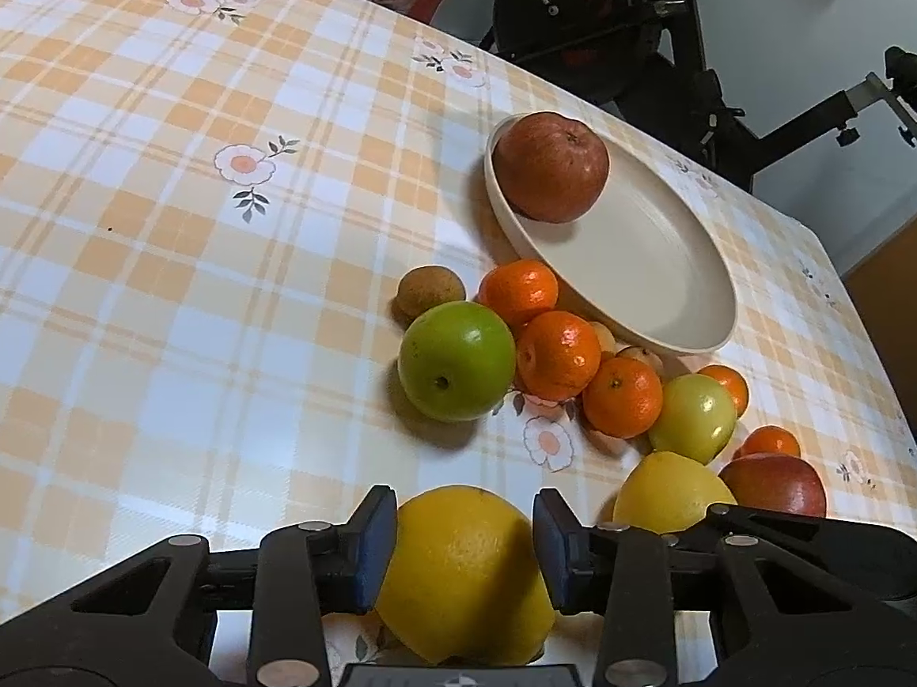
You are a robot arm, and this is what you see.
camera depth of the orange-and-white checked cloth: 227 millimetres
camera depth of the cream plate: 382 millimetres
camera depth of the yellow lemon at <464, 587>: 146 millimetres
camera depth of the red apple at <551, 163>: 304 millimetres
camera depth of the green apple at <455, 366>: 212 millimetres
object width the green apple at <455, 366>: 44 millimetres
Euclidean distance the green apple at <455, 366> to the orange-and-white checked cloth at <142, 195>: 158 millimetres
